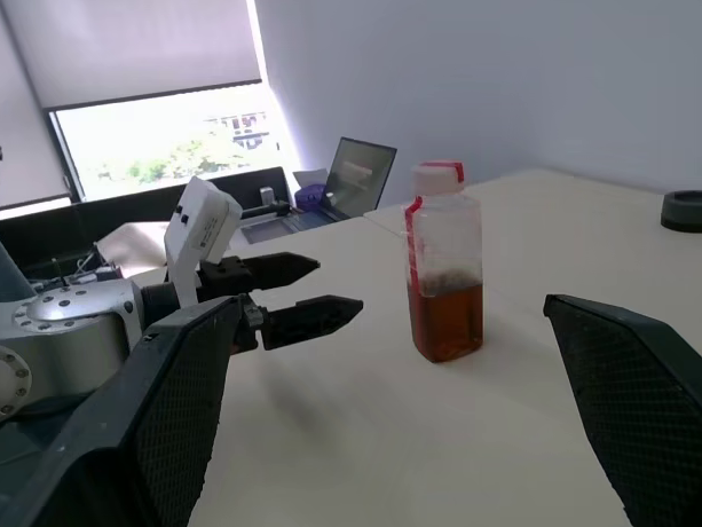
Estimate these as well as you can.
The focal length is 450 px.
depth reading for point (275, 424) ... 323 millimetres
depth reading for point (646, 358) ... 69 millimetres
depth reading for point (657, 464) ... 66 millimetres
depth reading for point (38, 305) ... 253 millimetres
